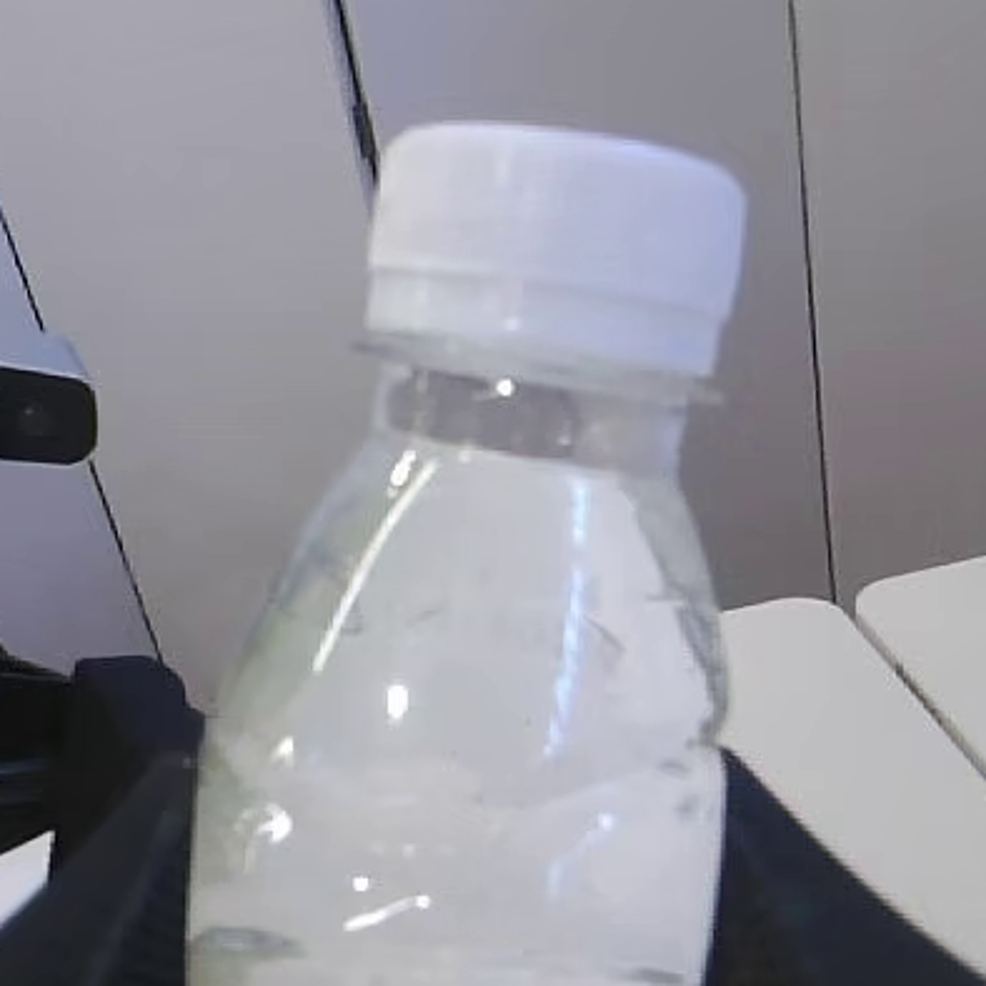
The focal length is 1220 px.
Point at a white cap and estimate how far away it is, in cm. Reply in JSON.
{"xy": [539, 243], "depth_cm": 9.4}
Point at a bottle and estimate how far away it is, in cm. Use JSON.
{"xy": [456, 847], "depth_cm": 8.9}
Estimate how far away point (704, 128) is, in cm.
122.1
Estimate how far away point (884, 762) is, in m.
0.64
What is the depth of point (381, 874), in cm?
8.9
